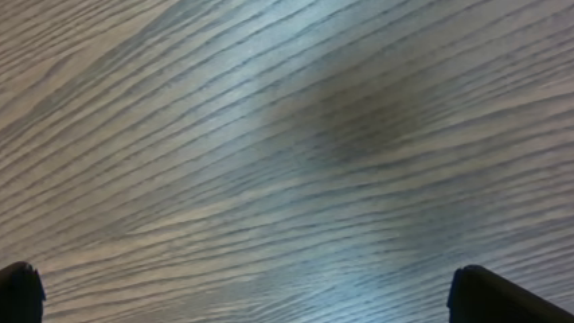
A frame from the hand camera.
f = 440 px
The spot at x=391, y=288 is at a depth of 275 mm.
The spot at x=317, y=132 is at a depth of 253 mm.
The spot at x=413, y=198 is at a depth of 258 mm.
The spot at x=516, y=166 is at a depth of 248 mm.
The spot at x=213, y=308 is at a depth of 292 mm.
